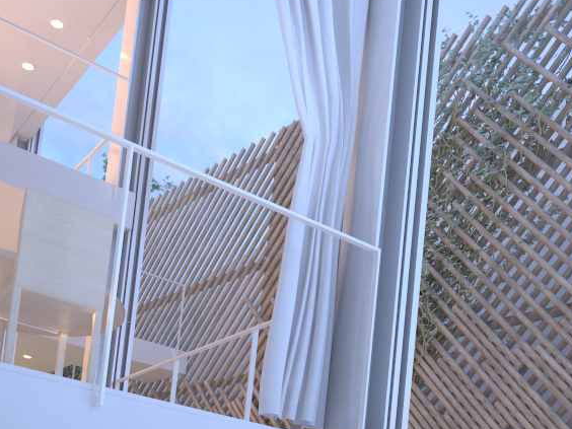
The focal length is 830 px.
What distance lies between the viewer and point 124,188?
5.96 ft

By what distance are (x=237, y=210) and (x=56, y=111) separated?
4.58 m

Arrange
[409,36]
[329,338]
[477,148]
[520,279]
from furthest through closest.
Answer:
[520,279] → [477,148] → [409,36] → [329,338]

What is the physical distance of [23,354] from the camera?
6.10 meters

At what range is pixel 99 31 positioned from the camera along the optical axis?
4834 millimetres

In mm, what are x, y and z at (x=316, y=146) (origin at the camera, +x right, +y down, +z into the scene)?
(80, -158, 2341)

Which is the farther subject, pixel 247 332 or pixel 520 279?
pixel 520 279

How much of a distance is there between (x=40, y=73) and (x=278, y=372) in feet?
11.9

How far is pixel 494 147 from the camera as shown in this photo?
4.48m

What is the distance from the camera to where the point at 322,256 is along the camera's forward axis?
224 cm

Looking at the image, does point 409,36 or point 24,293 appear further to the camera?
point 409,36

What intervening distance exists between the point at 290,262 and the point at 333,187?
0.88 feet

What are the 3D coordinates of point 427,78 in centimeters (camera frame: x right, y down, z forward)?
(38, -34, 249)

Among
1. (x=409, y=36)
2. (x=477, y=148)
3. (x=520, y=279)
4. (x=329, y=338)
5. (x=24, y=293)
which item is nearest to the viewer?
(x=24, y=293)

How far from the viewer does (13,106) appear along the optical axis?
5.56 meters

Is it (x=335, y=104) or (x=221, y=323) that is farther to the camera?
(x=221, y=323)

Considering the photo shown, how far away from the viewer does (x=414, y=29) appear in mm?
2513

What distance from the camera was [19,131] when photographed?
5.81 meters

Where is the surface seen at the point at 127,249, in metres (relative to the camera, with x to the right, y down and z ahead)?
(-0.70, 0.16, 3.90)

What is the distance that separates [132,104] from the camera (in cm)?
424

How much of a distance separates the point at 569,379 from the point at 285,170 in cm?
291

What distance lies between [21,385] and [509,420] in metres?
2.75

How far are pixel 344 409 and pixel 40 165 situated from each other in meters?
2.17
